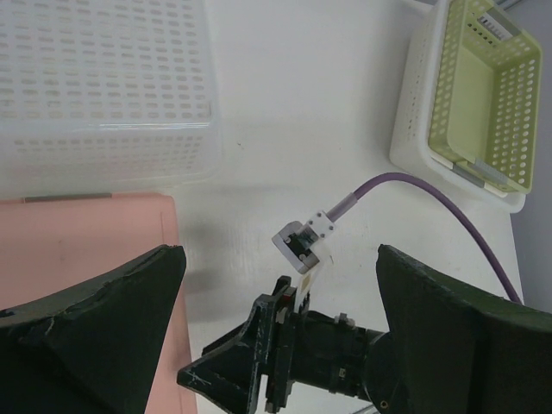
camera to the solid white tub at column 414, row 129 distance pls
50.9 centimeters from the camera.
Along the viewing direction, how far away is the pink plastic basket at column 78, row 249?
It's about 29.0 centimeters away.
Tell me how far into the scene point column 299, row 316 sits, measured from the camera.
Estimated at 27.5 centimeters.
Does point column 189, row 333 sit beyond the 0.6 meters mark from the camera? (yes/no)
no
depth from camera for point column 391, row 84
About 60.5 centimeters.
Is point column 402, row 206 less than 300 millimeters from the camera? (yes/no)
no
